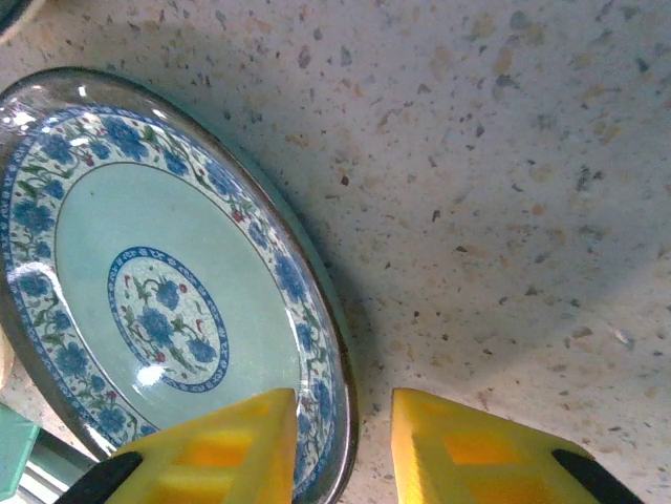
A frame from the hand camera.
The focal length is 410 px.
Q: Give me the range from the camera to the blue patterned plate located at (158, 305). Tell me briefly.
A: Estimated at 0.136 m.
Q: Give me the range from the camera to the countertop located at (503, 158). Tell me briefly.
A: Estimated at 0.077 m.
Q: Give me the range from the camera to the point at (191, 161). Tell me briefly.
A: Estimated at 0.103 m.
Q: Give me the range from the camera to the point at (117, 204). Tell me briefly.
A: Estimated at 0.127 m.
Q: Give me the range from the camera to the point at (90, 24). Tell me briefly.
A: Estimated at 0.111 m.
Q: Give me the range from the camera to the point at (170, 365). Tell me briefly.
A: Estimated at 0.144 m.
